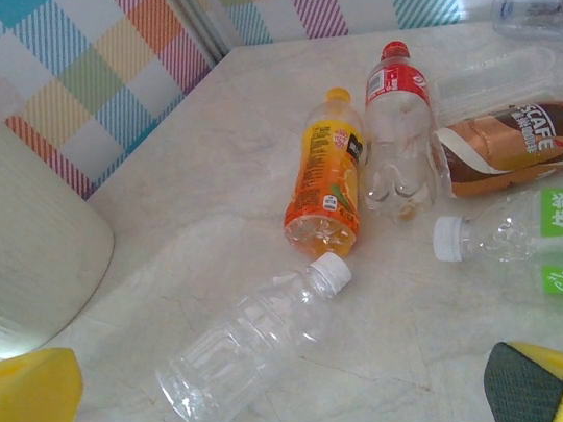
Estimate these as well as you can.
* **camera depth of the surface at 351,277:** 35 cm
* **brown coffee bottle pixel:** 521,149
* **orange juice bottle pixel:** 323,184
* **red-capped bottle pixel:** 396,133
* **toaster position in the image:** not found
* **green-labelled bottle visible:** YES
